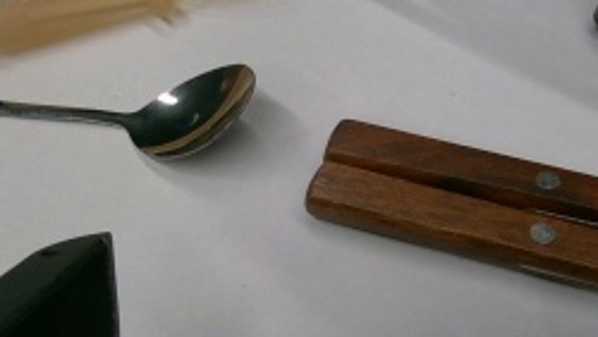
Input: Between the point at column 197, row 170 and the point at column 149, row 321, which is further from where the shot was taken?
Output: the point at column 197, row 170
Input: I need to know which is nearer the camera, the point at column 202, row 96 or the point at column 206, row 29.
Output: the point at column 202, row 96
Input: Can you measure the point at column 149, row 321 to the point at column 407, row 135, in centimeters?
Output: ~8.7 cm
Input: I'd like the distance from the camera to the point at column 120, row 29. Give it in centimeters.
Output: ~21.6 cm
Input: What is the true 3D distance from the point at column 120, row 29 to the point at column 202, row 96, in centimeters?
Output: ~7.6 cm
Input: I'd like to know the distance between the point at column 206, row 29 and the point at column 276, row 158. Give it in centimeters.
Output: ~7.6 cm
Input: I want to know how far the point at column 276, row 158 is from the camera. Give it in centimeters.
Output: ~16.3 cm
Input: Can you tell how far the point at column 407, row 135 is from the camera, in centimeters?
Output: ~14.9 cm
